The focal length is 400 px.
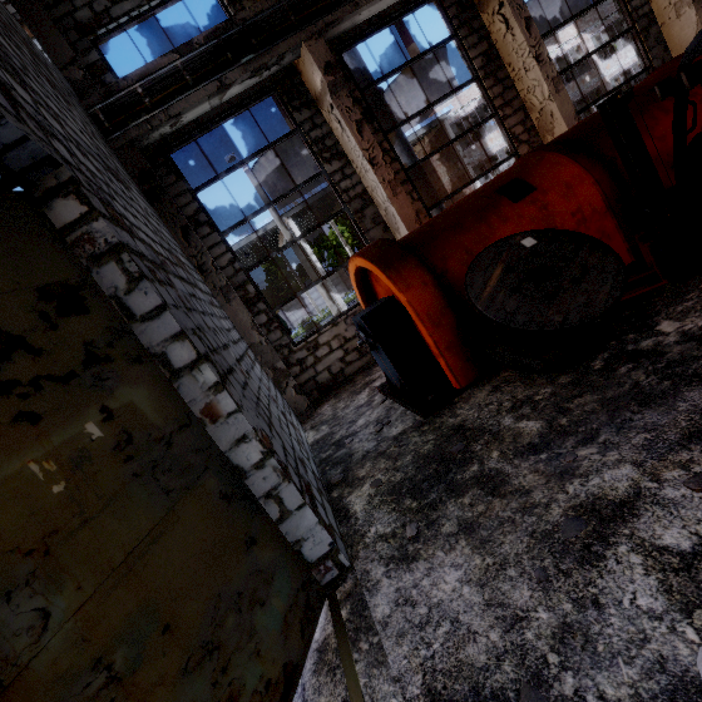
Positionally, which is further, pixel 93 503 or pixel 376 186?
pixel 376 186

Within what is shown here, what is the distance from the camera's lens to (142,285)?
9.62 ft

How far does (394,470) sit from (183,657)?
2.90 metres

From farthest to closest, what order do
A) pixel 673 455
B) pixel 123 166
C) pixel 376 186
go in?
pixel 376 186 → pixel 123 166 → pixel 673 455

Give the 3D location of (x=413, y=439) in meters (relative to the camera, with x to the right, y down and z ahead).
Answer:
(0.78, 1.13, 5.12)

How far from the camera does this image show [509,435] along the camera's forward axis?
4.11 m

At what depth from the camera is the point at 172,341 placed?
3001 millimetres

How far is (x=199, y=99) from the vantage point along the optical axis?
780 cm

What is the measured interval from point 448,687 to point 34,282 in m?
3.43

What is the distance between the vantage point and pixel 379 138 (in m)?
9.58

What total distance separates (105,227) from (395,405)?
4.80 metres

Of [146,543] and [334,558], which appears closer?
[146,543]

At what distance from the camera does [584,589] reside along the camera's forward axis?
2254mm

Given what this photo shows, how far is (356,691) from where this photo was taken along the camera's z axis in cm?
246

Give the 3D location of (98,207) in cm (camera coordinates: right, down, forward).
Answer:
(-190, -108, 297)

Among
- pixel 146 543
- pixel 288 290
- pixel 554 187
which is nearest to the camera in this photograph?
pixel 146 543

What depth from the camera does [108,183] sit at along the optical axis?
422 centimetres

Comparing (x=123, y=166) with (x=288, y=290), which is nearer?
(x=123, y=166)

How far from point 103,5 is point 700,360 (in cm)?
1174

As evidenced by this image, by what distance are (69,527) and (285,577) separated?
166cm

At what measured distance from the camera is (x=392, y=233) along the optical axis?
979 cm

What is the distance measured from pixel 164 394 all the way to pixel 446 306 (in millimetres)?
3596

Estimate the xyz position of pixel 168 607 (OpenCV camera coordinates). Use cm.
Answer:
(-105, 148, 224)
